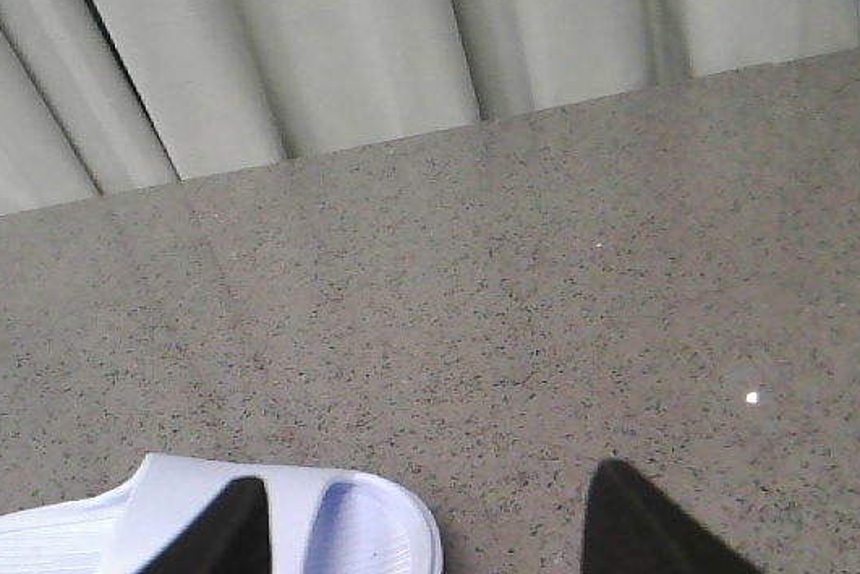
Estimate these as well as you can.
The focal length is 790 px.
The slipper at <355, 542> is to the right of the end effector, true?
no
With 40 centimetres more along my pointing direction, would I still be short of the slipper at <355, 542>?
no
